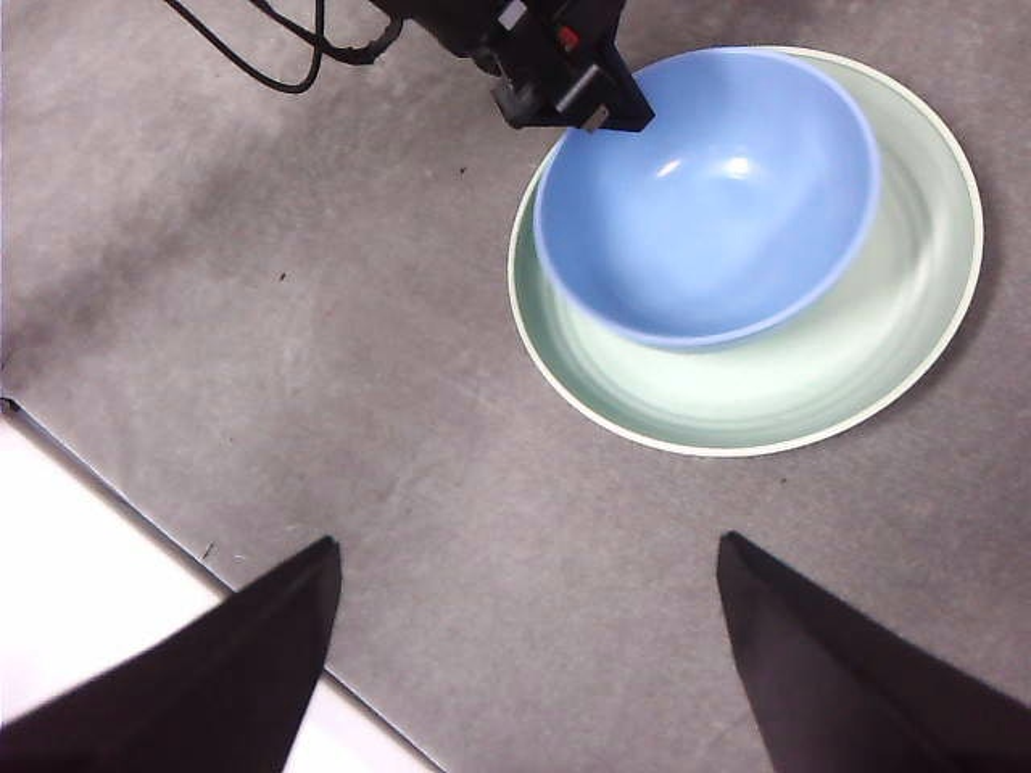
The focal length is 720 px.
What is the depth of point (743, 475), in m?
0.312
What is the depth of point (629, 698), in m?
0.298
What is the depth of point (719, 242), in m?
0.350
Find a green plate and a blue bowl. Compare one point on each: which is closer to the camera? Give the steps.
Green plate: at (806, 387), depth ≈ 31.2 cm
Blue bowl: at (708, 194), depth ≈ 36.1 cm
Compare the depths: 31.2 < 36.1
Answer: green plate
